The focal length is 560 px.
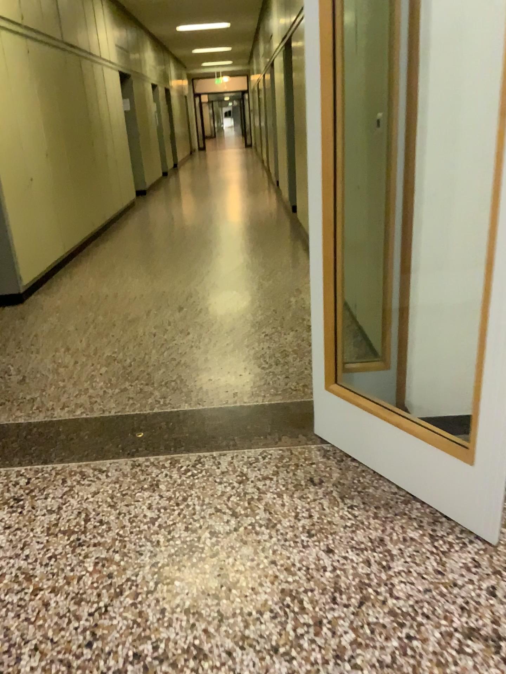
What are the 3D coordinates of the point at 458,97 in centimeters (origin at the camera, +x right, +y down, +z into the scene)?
(74, -84, 203)

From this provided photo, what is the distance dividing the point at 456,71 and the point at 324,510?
1.66 m

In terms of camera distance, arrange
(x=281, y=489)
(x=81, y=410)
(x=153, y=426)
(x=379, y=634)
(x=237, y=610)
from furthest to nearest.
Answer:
(x=81, y=410) > (x=153, y=426) > (x=281, y=489) > (x=237, y=610) > (x=379, y=634)

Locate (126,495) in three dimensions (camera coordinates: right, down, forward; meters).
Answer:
(-0.50, 0.66, 2.25)

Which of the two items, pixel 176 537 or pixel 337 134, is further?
pixel 337 134

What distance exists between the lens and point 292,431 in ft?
8.65

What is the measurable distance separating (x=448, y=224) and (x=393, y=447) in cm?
90

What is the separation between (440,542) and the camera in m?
1.89

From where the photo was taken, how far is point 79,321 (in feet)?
14.2

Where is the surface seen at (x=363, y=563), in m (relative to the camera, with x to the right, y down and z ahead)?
(0.36, 0.76, 1.83)

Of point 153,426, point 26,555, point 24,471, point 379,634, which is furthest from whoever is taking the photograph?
point 153,426

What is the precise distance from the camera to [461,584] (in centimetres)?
173

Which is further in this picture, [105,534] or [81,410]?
[81,410]

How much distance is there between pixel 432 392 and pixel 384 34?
70.2 inches

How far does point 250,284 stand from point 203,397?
2.06 metres

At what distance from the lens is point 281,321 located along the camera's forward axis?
4027mm

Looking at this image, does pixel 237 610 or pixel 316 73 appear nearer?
pixel 237 610

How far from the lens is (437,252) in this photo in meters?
2.25

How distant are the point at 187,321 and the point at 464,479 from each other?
263cm

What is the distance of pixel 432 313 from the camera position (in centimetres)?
232

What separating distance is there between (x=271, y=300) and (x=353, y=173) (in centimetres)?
149

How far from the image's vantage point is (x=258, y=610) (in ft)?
5.53

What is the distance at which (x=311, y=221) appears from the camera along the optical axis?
2.19 metres
